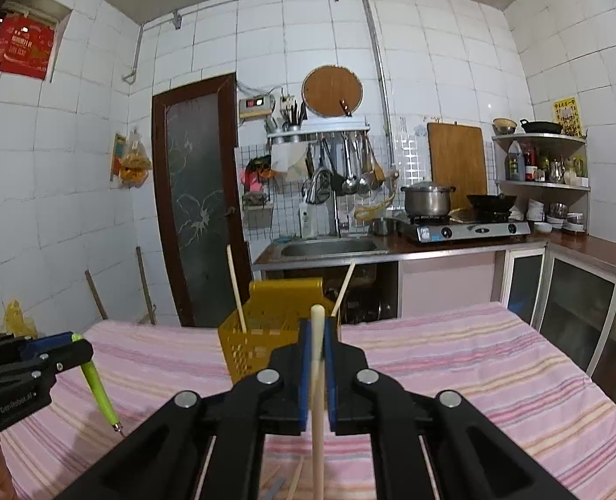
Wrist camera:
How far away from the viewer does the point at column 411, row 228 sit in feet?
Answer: ~4.0 feet
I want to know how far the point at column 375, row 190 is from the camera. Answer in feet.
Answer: ~5.1 feet
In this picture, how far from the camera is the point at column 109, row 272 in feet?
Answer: ~4.5 feet
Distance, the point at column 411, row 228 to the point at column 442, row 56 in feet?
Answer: ~4.4 feet
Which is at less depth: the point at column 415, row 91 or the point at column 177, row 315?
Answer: the point at column 415, row 91
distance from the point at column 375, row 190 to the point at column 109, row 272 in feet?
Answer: ~5.8 feet
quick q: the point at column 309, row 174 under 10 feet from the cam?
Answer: yes
